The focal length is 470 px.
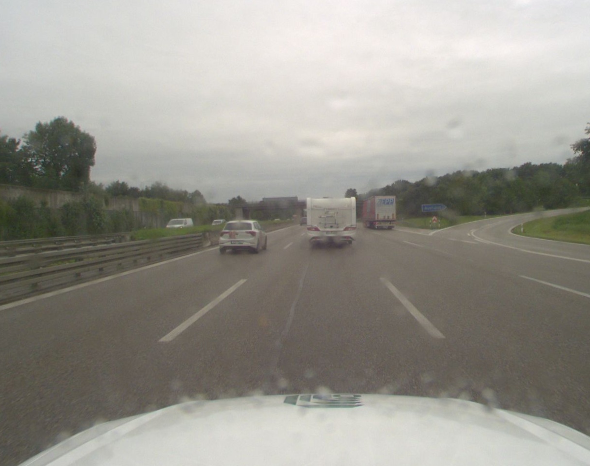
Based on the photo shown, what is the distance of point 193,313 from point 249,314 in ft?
2.86

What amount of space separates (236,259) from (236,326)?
477 inches

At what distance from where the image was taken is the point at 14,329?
22.8 feet

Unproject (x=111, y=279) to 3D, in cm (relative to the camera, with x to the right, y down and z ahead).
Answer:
(-466, 116, 1240)

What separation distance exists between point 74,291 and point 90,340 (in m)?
4.88

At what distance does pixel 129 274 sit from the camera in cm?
1356

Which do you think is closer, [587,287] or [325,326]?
[325,326]

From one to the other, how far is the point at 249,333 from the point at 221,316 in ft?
3.85

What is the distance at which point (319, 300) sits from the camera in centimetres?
871

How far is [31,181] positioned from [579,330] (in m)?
77.0

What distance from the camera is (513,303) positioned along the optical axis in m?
8.08

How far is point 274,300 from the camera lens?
351 inches

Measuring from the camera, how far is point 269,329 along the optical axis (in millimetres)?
6628

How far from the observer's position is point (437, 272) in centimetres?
1265

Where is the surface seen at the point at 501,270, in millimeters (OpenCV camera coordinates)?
(5787, 1011, 12983)

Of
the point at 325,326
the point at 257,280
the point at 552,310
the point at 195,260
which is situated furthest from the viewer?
the point at 195,260

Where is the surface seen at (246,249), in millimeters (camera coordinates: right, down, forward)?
(-1890, 629, 18973)

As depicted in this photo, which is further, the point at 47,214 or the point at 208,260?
the point at 47,214

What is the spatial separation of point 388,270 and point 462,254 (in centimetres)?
628

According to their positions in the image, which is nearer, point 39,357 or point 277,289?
point 39,357

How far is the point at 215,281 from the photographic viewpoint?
39.1ft

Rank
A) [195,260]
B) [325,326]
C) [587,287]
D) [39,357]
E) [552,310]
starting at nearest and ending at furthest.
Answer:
[39,357] < [325,326] < [552,310] < [587,287] < [195,260]

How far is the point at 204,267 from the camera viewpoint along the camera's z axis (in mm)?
14958
